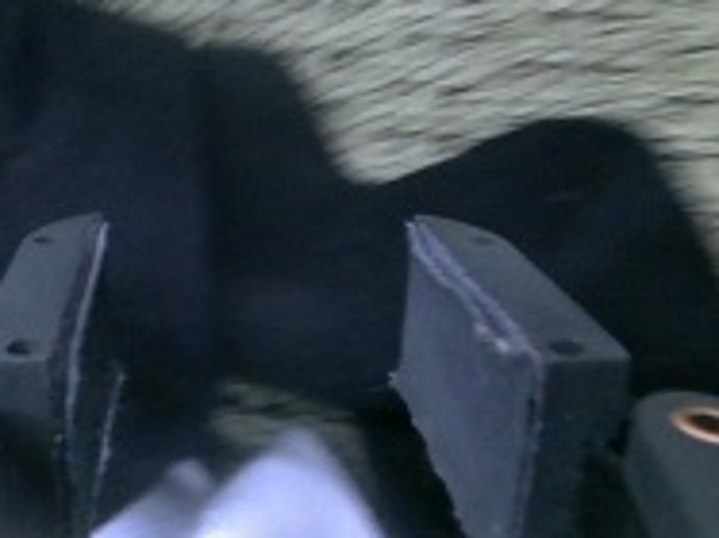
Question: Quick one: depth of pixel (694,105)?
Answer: 0.166 metres

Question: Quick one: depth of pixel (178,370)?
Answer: 0.153 metres

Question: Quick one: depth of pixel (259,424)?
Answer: 0.168 metres

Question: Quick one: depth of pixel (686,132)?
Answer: 0.165 metres

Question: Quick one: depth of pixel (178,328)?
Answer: 0.152 metres

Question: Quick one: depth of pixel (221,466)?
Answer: 0.165 metres

